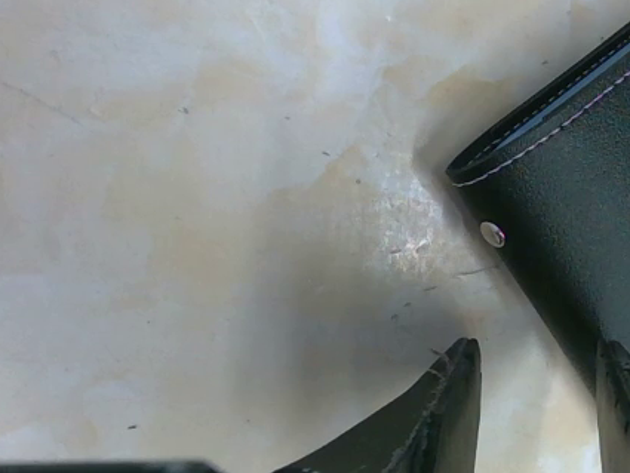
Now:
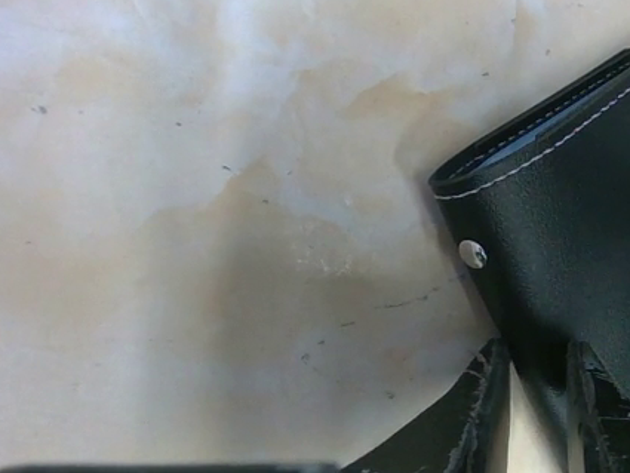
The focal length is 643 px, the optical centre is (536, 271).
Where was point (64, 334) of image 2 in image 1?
[204, 293]
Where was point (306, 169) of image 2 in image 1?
[391, 153]
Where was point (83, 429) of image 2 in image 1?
[220, 372]
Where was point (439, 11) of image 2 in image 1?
[501, 8]
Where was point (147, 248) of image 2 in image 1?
[265, 222]
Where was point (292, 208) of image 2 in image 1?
[380, 187]
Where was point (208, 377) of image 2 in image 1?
[315, 332]
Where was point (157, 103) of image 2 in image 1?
[271, 101]
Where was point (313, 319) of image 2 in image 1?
[400, 284]
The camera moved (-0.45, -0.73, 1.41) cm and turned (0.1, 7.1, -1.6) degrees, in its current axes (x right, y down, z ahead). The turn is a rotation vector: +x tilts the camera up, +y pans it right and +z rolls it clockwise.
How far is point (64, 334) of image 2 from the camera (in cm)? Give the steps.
Same point in image 1: (204, 293)
Lens distortion: too large to triangulate
Estimated depth ≈ 9.7 cm
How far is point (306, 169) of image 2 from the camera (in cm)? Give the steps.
Same point in image 1: (391, 153)
Lens distortion: small
With the camera's turn undone = (391, 153) rotated by (-0.1, -7.1, 1.6) degrees = (308, 145)
Shift in y = 145 − 169 = -24 px
Pixels from centre = 145 − 271 = -126 px
Depth = (focal length × move down − pixels from centre × move ahead) ÷ shift = (643 × (-0.73) − (-126) × 1.41) ÷ (-24) = (-469.39 − (-177.66)) ÷ (-24) = -291.73 ÷ (-24) = 12.2 cm
